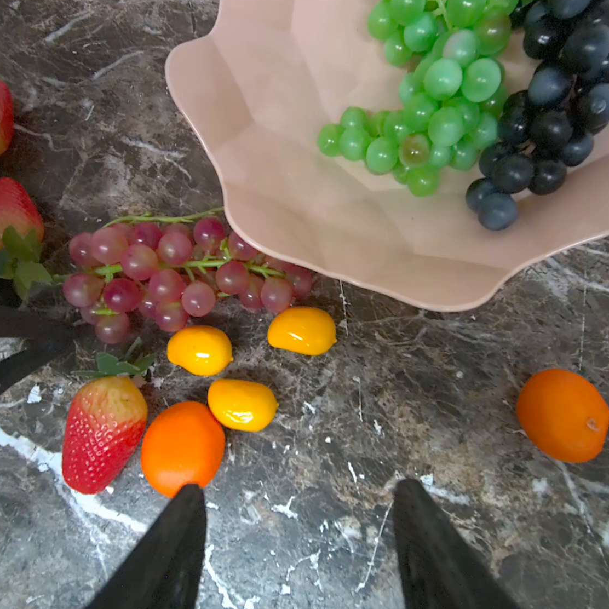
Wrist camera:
Query: depth of the fruit bowl located at (288,60)
Use centimeters. Just the number.
Result: 24.3
Query: how far is it the tangerine located at (562,407) to the strawberry located at (109,407)
Use centimeters. Just the number.
Result: 23.2
Query: What's the actual width across the strawberry located at (109,407) in centimeters? Just the number.
Result: 3.7
